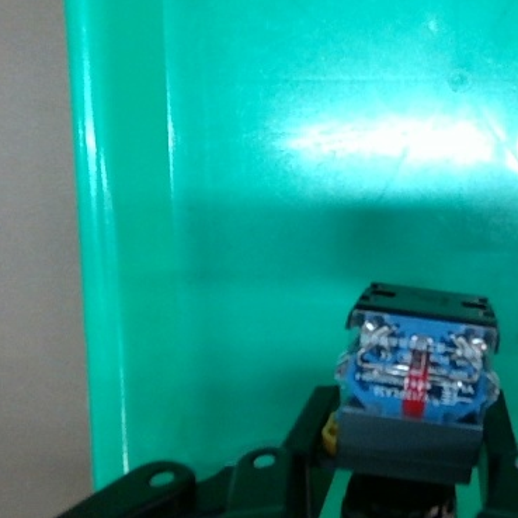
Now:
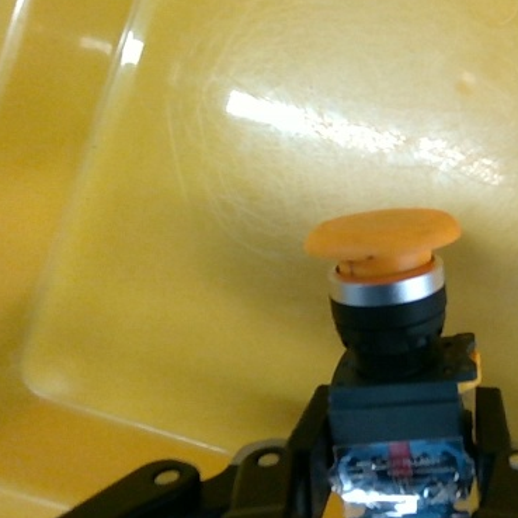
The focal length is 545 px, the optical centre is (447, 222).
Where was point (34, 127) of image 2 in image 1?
out of view
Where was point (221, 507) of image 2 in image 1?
on the gripper
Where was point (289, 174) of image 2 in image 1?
out of view
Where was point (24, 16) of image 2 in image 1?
out of view
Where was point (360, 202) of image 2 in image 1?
out of view
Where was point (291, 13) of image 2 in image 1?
out of view
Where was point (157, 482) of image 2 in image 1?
on the gripper
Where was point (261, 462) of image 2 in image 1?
on the gripper
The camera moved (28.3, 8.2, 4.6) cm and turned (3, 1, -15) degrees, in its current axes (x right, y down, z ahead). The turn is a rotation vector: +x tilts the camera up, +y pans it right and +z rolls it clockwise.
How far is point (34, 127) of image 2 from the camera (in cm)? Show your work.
In image 1: out of view, so can't triangulate
Depth ≈ 15.6 cm
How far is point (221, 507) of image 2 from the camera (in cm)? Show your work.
In image 1: it moves with the camera, so can't triangulate
Depth ≈ 10.7 cm
